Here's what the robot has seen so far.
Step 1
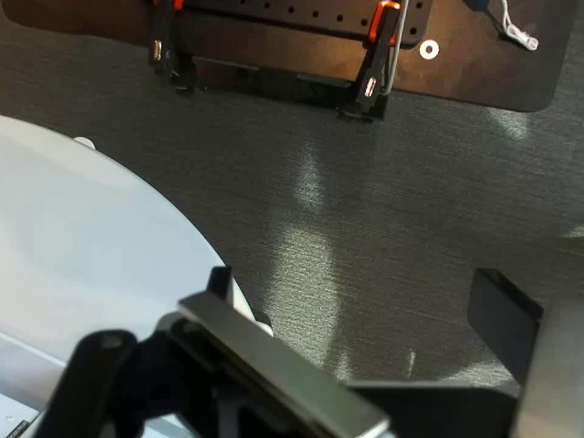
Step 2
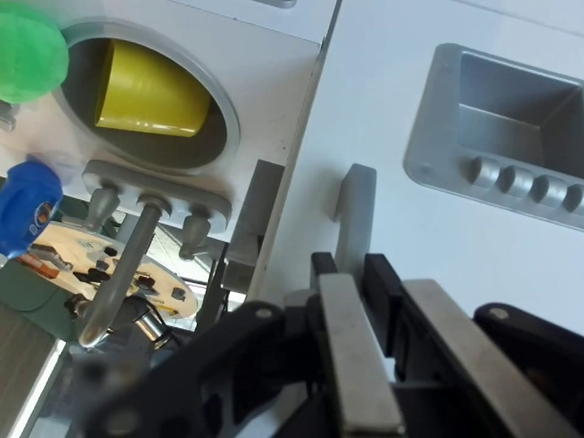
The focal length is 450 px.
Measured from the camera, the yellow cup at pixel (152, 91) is 0.34 meters away.
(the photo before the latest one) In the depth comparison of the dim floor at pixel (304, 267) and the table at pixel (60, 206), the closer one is the table.
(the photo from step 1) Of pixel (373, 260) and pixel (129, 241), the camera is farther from pixel (373, 260).
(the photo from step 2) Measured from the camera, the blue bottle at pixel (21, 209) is 0.45 meters away.
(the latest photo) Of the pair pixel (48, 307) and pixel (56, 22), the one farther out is pixel (48, 307).
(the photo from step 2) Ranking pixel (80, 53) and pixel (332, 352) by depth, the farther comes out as pixel (80, 53).
